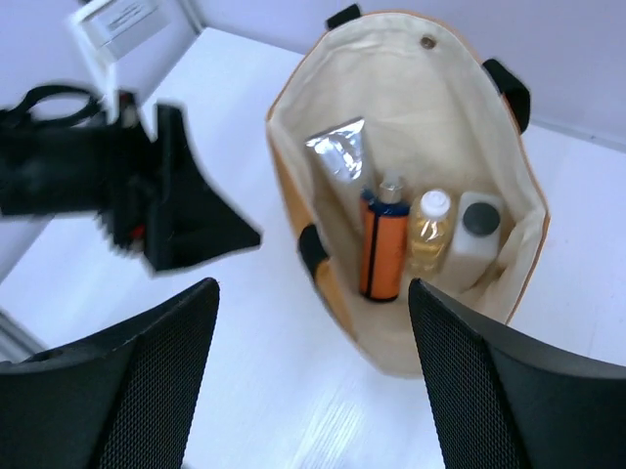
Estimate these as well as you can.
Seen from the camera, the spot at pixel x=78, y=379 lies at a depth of 6.2 centimeters.
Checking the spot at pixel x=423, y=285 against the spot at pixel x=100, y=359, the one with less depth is the spot at pixel x=100, y=359.
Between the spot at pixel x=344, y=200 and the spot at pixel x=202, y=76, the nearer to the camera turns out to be the spot at pixel x=344, y=200.
